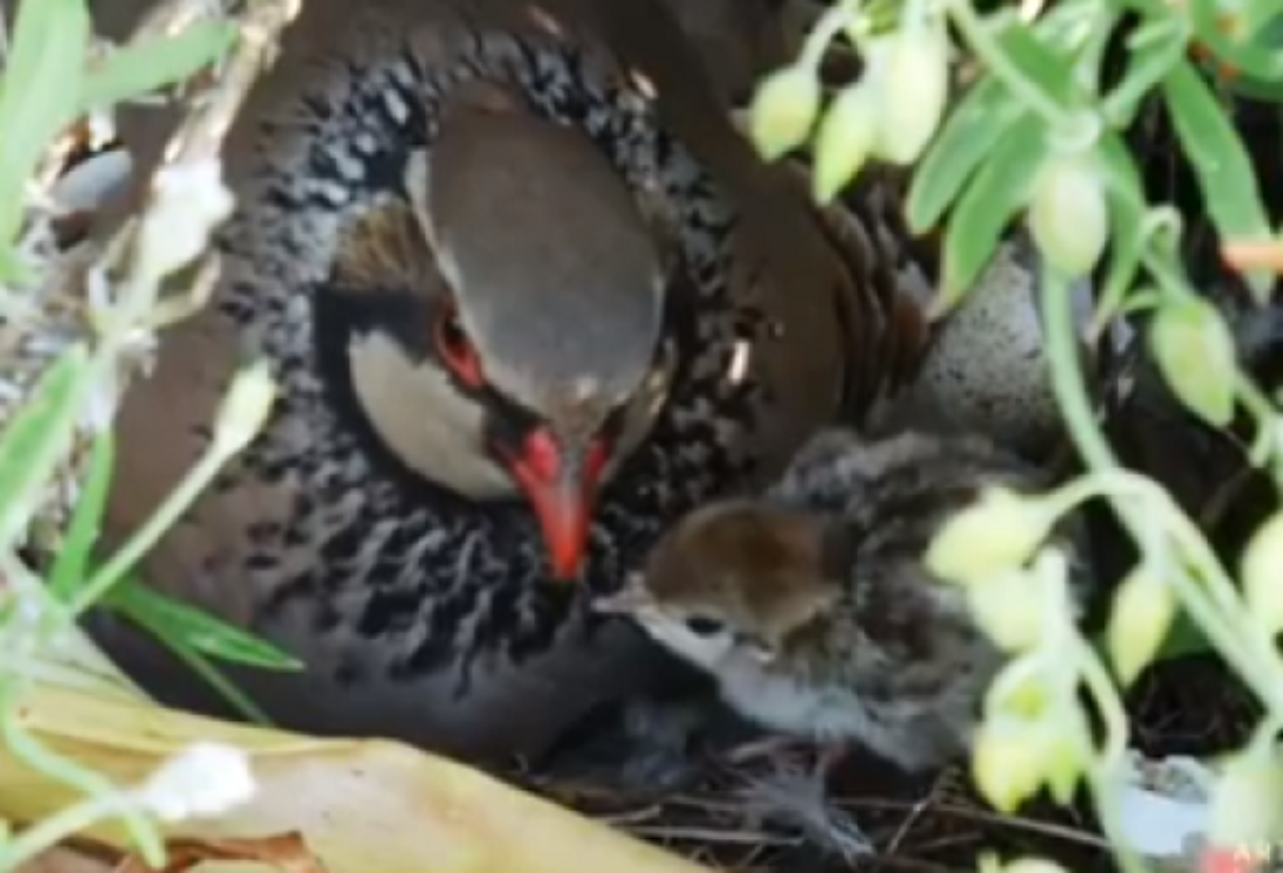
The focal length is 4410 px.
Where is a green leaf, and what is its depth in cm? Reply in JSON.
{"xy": [1217, 159], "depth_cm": 44.3}
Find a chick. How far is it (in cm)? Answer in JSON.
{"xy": [838, 597], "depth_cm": 61.8}
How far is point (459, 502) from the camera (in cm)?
66.6
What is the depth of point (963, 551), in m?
0.417
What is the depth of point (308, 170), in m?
0.655
